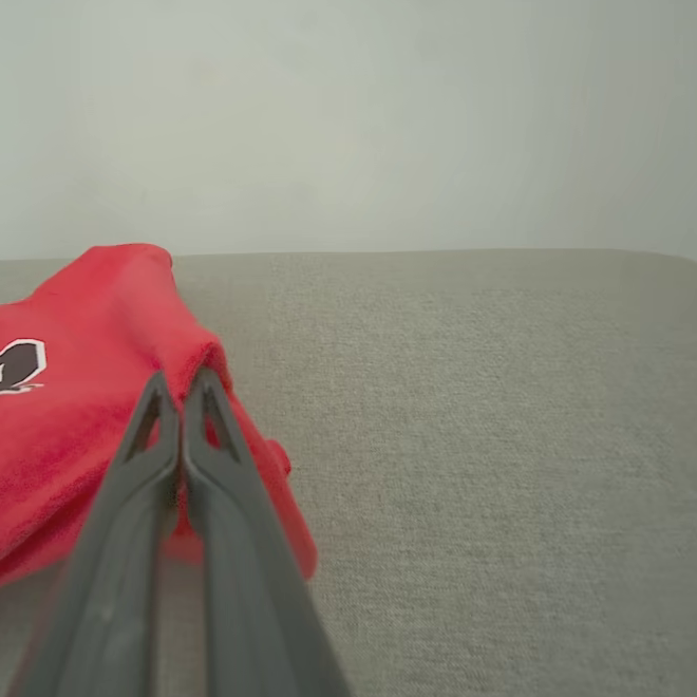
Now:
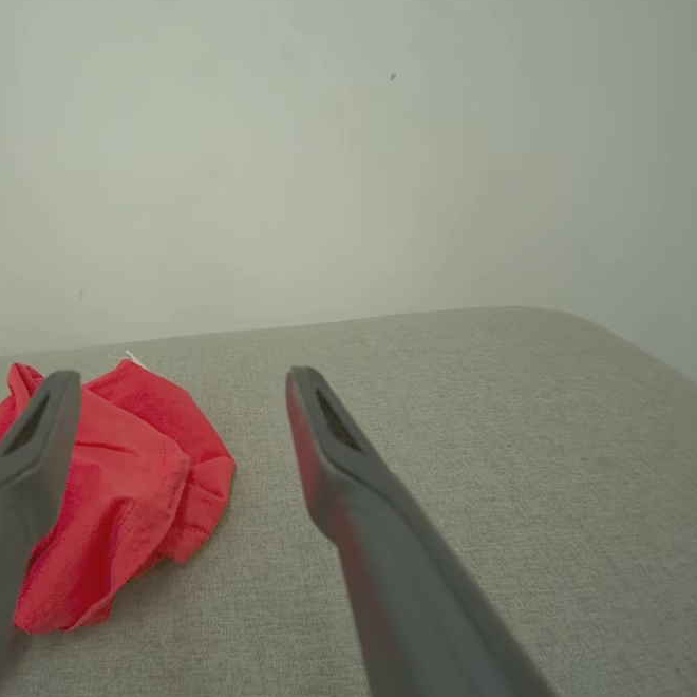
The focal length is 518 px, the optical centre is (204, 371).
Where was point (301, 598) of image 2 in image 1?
[401, 564]
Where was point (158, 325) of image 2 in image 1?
[225, 241]
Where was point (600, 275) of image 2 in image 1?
out of view
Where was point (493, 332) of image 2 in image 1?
[627, 278]
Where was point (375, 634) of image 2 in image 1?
on the gripper
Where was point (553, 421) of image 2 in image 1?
out of view
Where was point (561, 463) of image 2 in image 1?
out of view
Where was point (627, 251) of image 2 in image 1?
out of view
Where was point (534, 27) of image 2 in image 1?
out of view
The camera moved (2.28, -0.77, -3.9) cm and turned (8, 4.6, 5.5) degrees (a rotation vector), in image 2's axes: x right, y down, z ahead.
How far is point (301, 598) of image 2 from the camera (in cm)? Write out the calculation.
Same point in image 1: (401, 564)
Lens distortion: small
Without the rotation = (401, 564) rotated by (-8, -4.6, -5.5) degrees = (387, 625)
Parallax in x = 387 - 301 = 86 px
Pixels from centre = 387 - 204 = 183 px
Depth = (focal length · move right - pixels from centre · move ahead) / parallax = (518 · 2.28 - 183 · (-3.9)) / 86 = (1181.04 - (-713.7)) / 86 = 1894.74 / 86 = 22.0 cm
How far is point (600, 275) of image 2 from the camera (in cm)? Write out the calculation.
Same point in image 1: out of view, so can't triangulate
Estimated depth ≈ 61.0 cm
